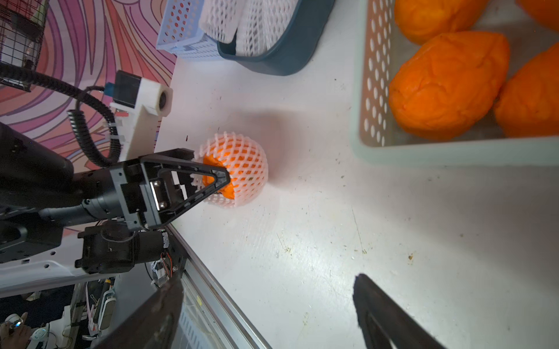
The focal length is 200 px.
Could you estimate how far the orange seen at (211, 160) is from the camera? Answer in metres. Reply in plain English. The camera sees the orange seen at (211, 160) at a depth of 0.212 m.
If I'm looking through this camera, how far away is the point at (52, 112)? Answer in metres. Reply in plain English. Looking through the camera, the point at (52, 112) is about 0.502 m away.
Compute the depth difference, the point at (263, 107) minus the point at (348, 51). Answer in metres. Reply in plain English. Compared with the point at (348, 51), the point at (263, 107) is farther from the lens by 0.084 m.
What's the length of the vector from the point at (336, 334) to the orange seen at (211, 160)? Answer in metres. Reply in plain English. Straight-line distance, the point at (336, 334) to the orange seen at (211, 160): 0.215 m.
